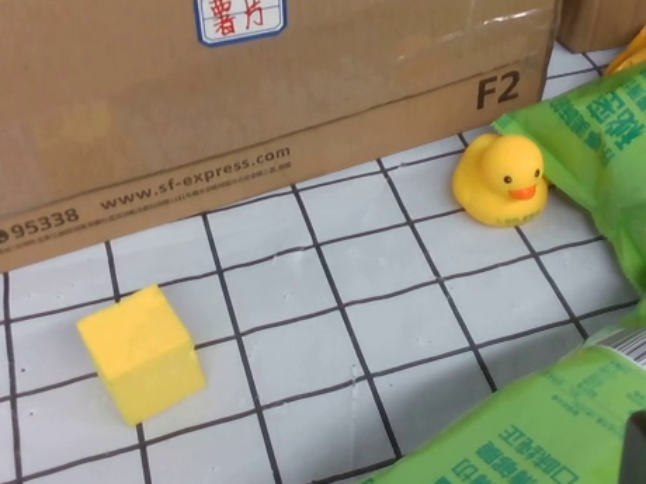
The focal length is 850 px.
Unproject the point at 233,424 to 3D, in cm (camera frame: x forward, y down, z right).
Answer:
(35.0, 7.5, -3.7)

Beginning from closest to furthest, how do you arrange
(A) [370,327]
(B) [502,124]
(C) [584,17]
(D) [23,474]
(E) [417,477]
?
(E) [417,477]
(D) [23,474]
(A) [370,327]
(B) [502,124]
(C) [584,17]

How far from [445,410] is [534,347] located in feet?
0.167

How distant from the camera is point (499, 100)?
452mm

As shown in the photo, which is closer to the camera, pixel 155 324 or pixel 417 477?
pixel 417 477

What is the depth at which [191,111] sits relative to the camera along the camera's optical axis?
14.87 inches

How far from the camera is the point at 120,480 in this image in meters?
0.336

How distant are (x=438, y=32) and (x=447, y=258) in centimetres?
10.6

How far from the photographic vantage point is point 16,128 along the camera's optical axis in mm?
351

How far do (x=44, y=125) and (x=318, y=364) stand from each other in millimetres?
151

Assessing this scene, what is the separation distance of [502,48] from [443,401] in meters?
0.182

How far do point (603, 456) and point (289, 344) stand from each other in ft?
0.500

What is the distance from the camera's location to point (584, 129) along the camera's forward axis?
385 mm

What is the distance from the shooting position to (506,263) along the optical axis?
0.398 metres

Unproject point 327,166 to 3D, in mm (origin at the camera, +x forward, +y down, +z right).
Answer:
(439, -39, 3)

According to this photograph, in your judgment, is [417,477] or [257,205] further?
[257,205]

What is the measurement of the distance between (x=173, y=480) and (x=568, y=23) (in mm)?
334

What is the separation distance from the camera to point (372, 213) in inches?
16.72

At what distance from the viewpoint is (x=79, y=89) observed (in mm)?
348

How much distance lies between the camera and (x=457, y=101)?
439 millimetres

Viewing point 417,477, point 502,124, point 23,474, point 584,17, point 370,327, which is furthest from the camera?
point 584,17

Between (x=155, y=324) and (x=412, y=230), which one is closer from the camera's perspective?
(x=155, y=324)

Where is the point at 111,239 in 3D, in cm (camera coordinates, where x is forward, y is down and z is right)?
(41.9, -0.1, -10.3)
